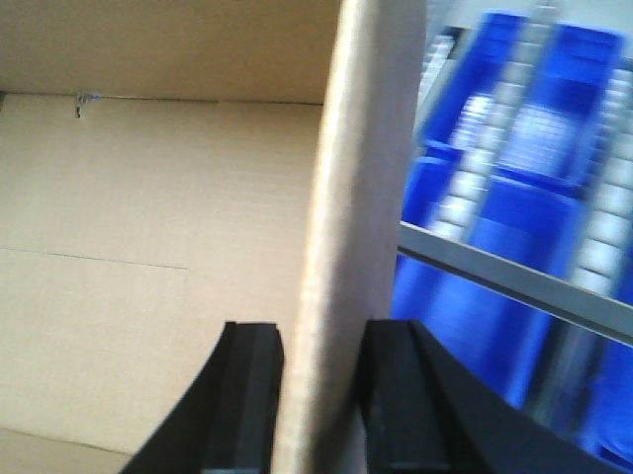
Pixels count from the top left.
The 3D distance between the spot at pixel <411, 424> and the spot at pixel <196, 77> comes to 0.27 m.
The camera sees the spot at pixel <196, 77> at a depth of 0.31 m.
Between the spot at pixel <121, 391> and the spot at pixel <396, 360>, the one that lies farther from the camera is the spot at pixel <121, 391>.
